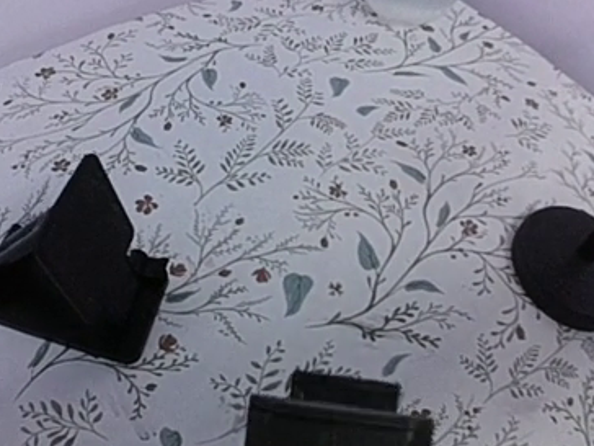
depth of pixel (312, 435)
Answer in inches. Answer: approximately 3.1 in
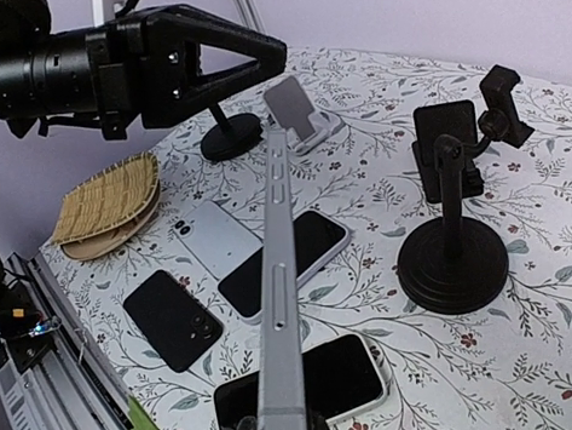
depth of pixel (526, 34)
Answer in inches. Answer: approximately 20.9 in
